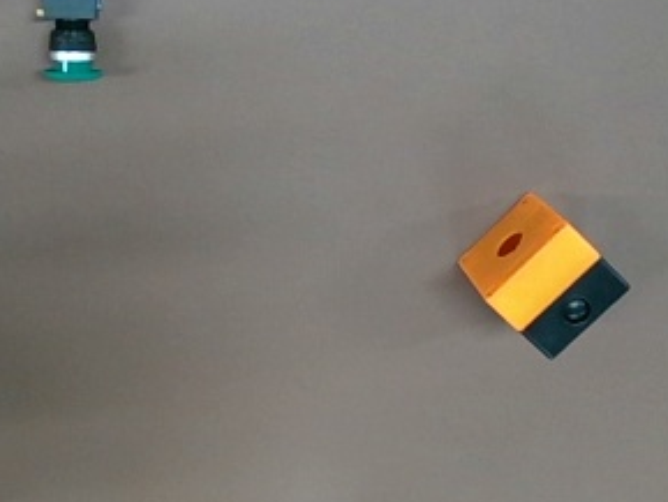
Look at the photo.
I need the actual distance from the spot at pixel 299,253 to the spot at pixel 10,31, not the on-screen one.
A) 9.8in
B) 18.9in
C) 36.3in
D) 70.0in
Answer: A
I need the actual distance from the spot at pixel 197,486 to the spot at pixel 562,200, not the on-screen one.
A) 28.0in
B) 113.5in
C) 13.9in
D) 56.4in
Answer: C
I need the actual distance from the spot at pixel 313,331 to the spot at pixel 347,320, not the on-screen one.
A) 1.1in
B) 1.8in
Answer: A
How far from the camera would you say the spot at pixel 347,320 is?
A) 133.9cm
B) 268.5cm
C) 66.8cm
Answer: C
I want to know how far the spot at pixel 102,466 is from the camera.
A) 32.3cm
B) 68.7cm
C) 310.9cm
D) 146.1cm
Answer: B
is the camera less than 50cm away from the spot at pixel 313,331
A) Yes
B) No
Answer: B
